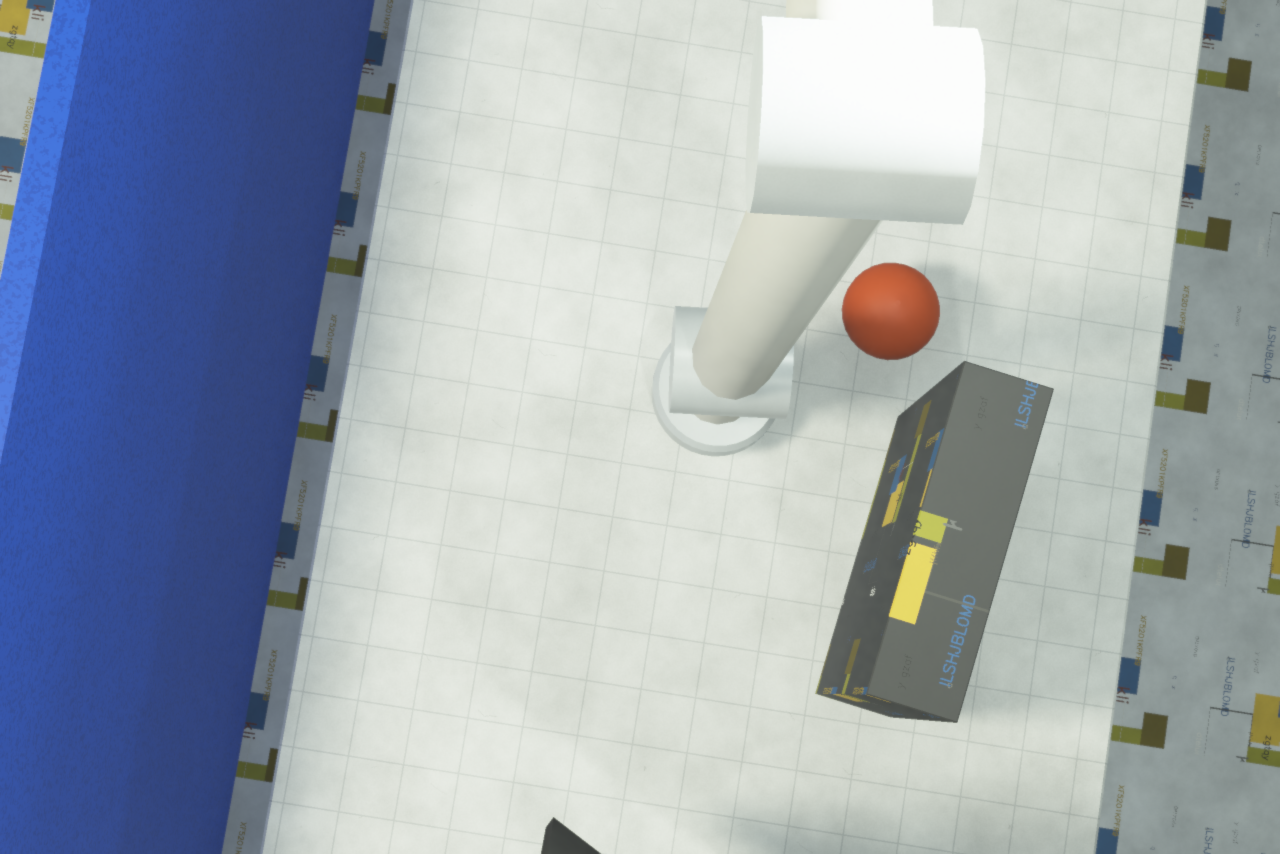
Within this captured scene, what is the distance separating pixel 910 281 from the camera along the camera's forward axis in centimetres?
147.8

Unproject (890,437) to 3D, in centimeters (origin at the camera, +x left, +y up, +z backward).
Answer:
(-17.4, -0.7, -152.8)

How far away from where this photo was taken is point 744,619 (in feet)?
4.952

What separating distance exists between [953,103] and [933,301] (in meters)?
0.766

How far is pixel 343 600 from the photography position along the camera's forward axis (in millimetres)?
1502

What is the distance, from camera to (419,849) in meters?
1.484

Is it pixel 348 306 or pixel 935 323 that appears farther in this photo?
pixel 348 306

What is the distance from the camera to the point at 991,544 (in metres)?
1.257

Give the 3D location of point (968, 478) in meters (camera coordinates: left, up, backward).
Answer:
(-0.188, -0.029, -1.261)

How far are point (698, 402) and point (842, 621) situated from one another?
208 mm

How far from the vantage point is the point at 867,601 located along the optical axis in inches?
54.00

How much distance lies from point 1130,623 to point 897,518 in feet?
3.633

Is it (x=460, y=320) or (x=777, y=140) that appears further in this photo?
(x=460, y=320)

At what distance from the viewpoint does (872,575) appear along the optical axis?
1.388 m

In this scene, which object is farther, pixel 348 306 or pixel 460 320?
pixel 348 306

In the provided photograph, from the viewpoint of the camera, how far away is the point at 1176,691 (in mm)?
2375

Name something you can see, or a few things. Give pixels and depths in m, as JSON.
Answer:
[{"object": "box", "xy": [935, 546], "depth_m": 1.256}]

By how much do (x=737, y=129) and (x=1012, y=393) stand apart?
1.215ft
